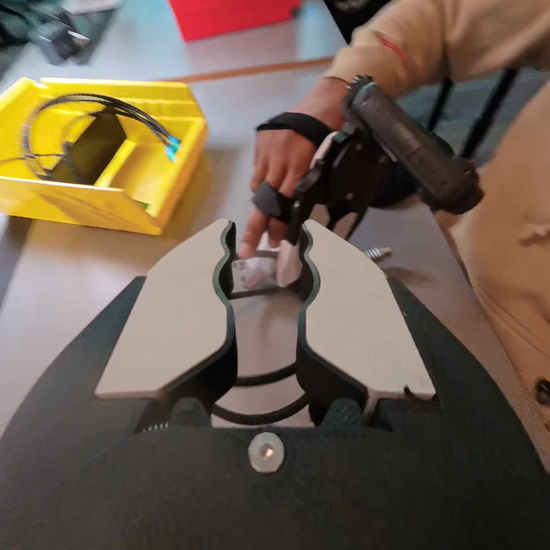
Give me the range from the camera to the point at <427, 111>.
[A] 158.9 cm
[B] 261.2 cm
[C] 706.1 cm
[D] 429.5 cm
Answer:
A
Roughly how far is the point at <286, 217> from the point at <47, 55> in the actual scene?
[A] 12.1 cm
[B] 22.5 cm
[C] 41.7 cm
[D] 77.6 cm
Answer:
D
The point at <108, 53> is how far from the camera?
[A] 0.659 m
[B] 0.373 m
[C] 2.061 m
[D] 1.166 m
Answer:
A
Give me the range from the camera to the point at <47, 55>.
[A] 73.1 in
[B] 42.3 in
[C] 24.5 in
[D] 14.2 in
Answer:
C
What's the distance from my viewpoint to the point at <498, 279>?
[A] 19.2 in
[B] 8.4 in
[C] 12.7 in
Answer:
C
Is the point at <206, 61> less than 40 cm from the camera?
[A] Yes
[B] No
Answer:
B
